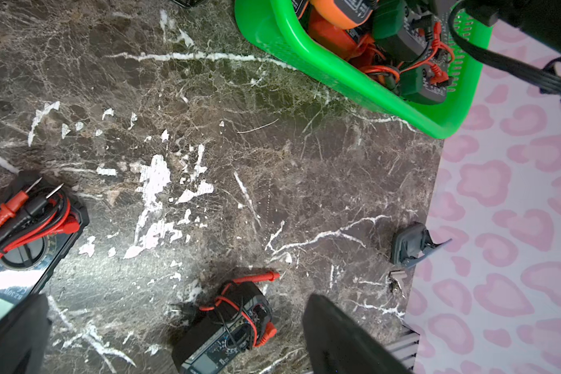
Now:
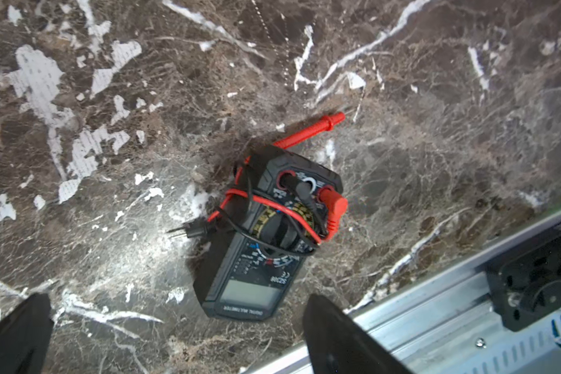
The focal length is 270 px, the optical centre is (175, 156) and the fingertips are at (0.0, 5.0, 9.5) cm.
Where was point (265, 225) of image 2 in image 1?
[236, 328]
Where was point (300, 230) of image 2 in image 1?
[250, 338]
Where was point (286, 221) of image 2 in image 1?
[245, 329]
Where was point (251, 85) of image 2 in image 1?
[249, 237]
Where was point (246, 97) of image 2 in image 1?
[244, 243]
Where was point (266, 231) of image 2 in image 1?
[234, 331]
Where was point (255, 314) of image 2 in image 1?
out of view
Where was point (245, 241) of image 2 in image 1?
[223, 333]
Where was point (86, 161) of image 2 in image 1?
[152, 239]
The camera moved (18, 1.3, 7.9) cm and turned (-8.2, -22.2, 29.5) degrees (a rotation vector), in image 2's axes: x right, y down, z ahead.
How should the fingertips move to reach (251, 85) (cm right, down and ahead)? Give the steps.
Match in image 1: (249, 237)
Lens distortion: small
Corrected for the turn = (249, 237) rotated by (8.2, 22.2, -29.5) degrees = (404, 125)
Disparity in x = 404 − 251 = 153 px
Pixels from centre = 404 − 175 = 229 px
Depth = (focal length × move right − pixels from centre × move ahead) / disparity = (270 × 18 − 229 × 7.9) / 153 = (4860 − 1809.1) / 153 = 3050.9 / 153 = 19.9 cm
Right of the camera ≈ 5.6 cm
Down from the camera ≈ -4.9 cm
Offset = (right, down, depth) − fingertips = (5.6, -4.9, 19.9) − (0.0, 5.0, 9.5) = (5.6, -9.9, 10.4) cm
Would the fingertips close on that exact spot? no
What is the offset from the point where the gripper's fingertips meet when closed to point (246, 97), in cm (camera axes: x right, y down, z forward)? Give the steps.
Match in image 1: (244, 243)
Lens distortion: small
Corrected for the turn = (244, 243) rotated by (8.2, 22.2, -29.5) degrees = (400, 134)
Disparity in x = 400 − 246 = 154 px
Pixels from centre = 400 − 175 = 225 px
Depth = (focal length × move right − pixels from centre × move ahead) / disparity = (270 × 18 − 225 × 7.9) / 154 = (4860 − 1777.5) / 154 = 3082.5 / 154 = 20.0 cm
Right of the camera ≈ 5.2 cm
Down from the camera ≈ -4.1 cm
Offset = (right, down, depth) − fingertips = (5.2, -4.1, 20.0) − (0.0, 5.0, 9.5) = (5.2, -9.1, 10.5) cm
Would the fingertips close on that exact spot? no
